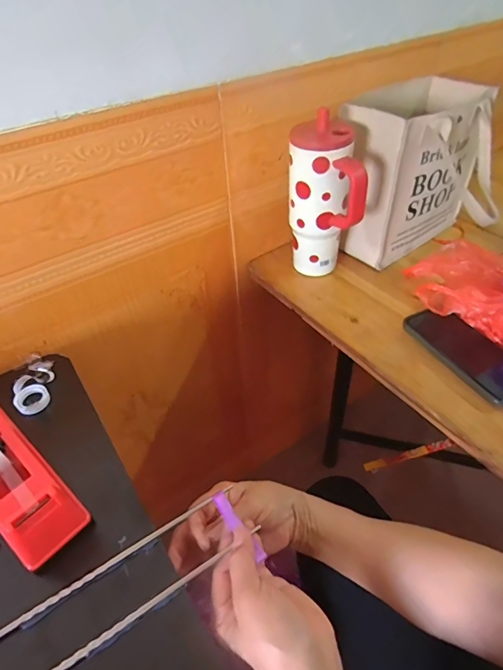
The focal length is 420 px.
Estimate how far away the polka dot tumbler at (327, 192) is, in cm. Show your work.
Opposite edges: (325, 107), (325, 275)
Actual size ≈ 23.9 cm
Size in pixels = 275 − 107 = 168 px
Depth = focal length × actual size / size in pixels = 420 × 23.9 / 168 = 59.8 cm
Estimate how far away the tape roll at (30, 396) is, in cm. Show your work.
Opposite edges: (16, 409), (48, 390)
Actual size ≈ 4.4 cm
Size in pixels = √((48 − 16)² + (409 − 390)²) = 37 px
Depth = focal length × actual size / size in pixels = 420 × 4.4 / 37 = 49.9 cm
